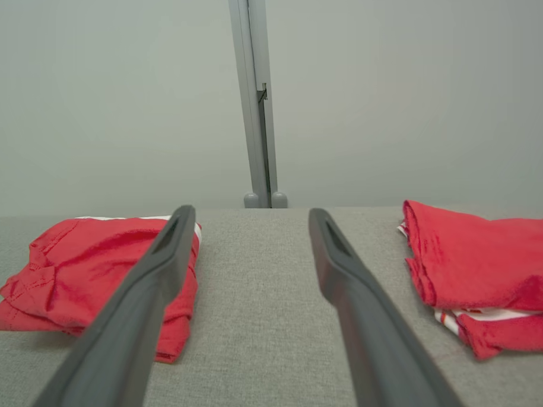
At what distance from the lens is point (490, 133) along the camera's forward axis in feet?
2.034

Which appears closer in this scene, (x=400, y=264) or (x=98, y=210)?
(x=400, y=264)

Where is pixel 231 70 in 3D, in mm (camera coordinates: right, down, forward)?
(-85, -284, 610)

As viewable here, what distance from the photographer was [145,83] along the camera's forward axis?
64.0cm

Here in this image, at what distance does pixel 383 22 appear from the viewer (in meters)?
0.542

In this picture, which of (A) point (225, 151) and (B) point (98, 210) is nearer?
(A) point (225, 151)

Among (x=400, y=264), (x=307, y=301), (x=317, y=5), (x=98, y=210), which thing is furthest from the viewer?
(x=98, y=210)

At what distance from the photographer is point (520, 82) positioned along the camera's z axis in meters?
0.568

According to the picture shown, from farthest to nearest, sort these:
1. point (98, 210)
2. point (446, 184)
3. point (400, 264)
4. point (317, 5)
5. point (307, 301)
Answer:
point (98, 210), point (446, 184), point (317, 5), point (400, 264), point (307, 301)

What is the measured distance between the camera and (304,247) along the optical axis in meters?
0.342

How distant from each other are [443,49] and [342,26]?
196 millimetres

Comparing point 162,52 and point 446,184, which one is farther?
point 446,184

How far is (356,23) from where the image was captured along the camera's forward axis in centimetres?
54.7

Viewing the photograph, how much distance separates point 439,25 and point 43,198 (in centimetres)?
109.6

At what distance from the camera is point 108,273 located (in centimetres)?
24.4

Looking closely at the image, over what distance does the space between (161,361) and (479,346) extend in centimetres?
23.3

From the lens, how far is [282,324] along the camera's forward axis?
0.814 ft

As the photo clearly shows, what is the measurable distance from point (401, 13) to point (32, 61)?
32.00 inches

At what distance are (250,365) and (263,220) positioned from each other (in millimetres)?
220

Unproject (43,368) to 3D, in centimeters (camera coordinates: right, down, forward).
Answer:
(-18.5, 13.4, 22.2)

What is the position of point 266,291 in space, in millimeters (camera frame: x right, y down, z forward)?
(-5, 84, 282)

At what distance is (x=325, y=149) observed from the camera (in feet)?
2.214

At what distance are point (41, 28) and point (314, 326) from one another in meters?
0.823
